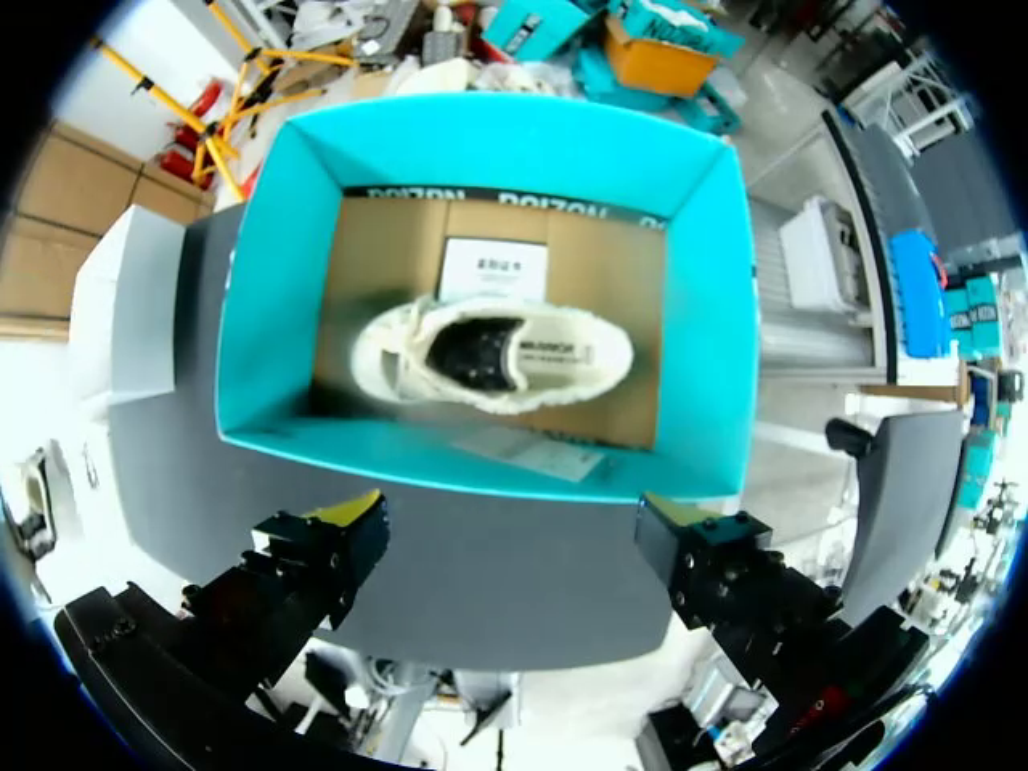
Given the teal shoebox seen at (x=548, y=151) and the white paper label seen at (x=479, y=265), return the one closer to the camera. Answer: The teal shoebox.
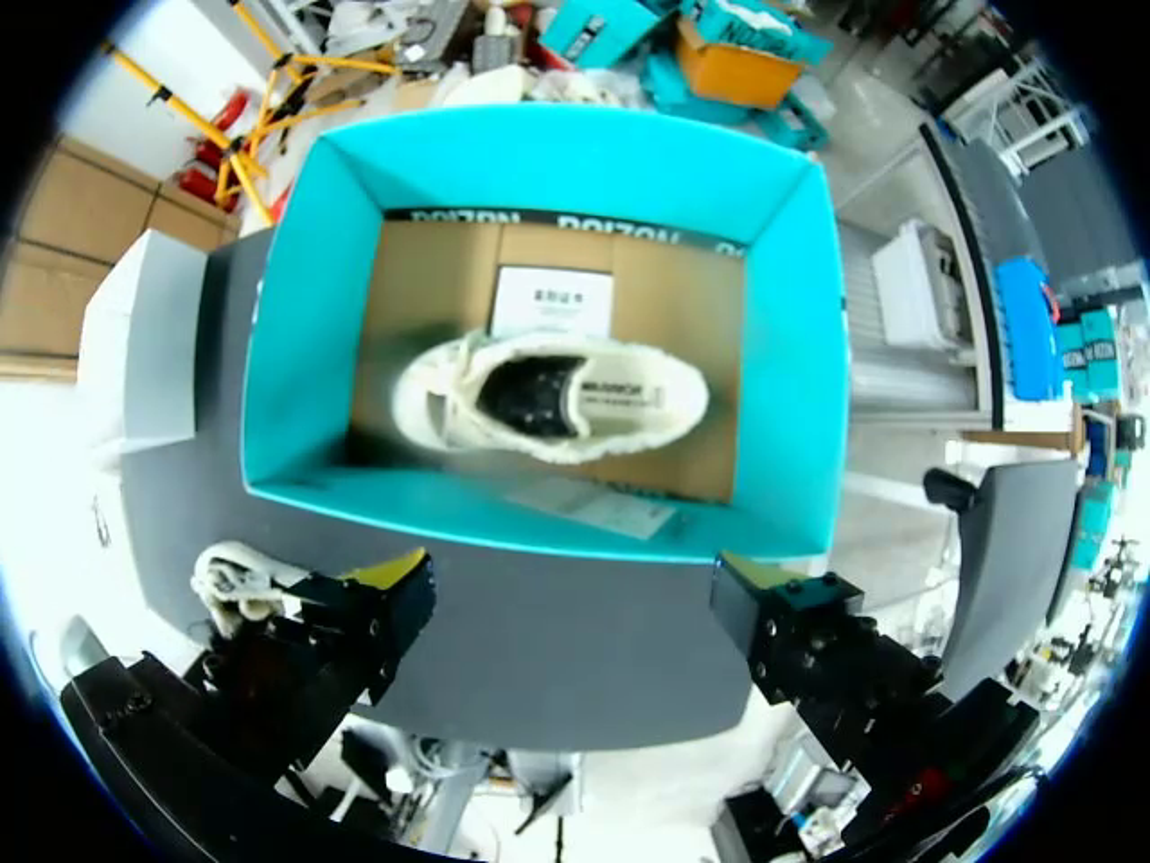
Given the shoe and the white paper label seen at (x=536, y=297), return the one closer to the camera. Answer: The shoe.
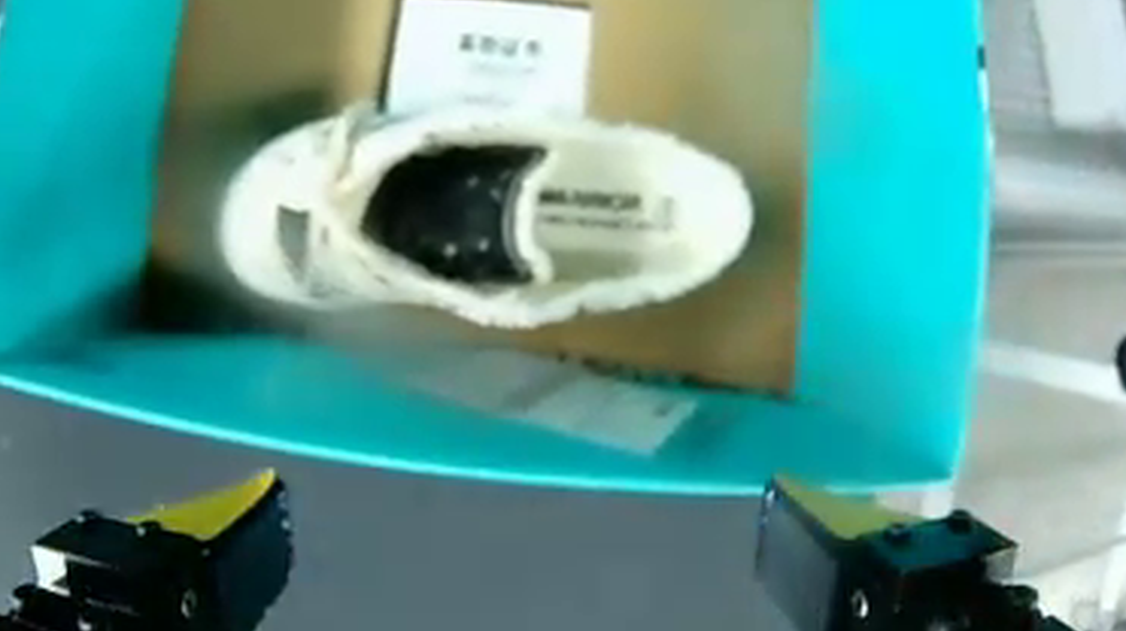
Given the shoe and the white paper label seen at (x=462, y=47), return the one closer to the camera. Answer: The shoe.
